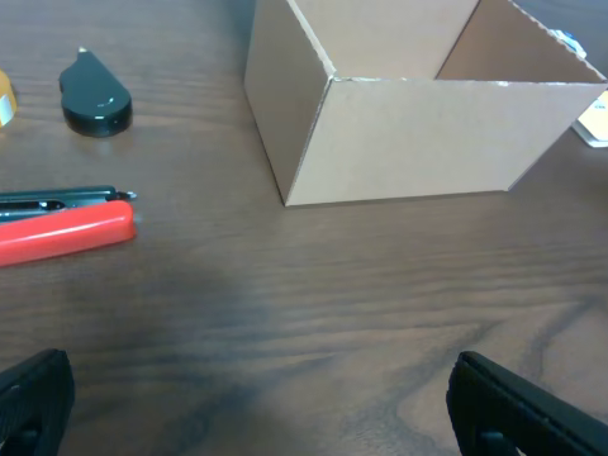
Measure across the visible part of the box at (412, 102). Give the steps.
True size ≈ 22.4 cm
Opposite edges: (250, 102), (592, 102)
Size in the image = 592 − 250 = 342 px
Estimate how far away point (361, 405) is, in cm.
20.7
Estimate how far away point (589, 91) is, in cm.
24.6
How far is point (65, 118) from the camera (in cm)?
29.0
